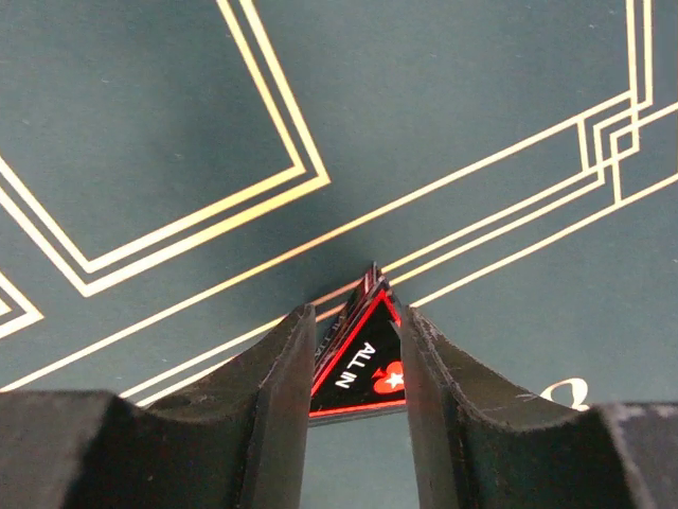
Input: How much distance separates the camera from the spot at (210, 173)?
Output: Depth: 12.8 cm.
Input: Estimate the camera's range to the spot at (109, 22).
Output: Roughly 10.8 cm.
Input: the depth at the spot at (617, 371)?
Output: That's 20.8 cm.
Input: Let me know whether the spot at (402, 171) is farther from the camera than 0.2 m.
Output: nope
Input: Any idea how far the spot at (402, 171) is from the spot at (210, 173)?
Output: It comes to 5.6 cm.
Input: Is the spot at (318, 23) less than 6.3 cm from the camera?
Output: nope
